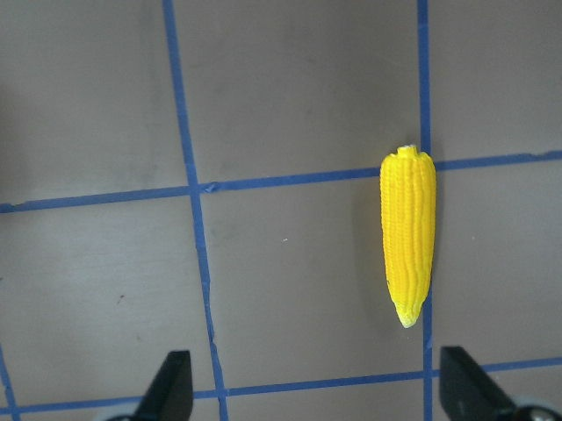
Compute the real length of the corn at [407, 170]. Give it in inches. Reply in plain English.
In real life, the corn at [407, 170] is about 7.4 inches long.

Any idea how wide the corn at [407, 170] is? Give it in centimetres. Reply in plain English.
The width across the corn at [407, 170] works out to 4.7 centimetres.

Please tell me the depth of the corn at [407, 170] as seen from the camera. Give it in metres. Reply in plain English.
The corn at [407, 170] lies at roughly 0.370 metres from the camera.

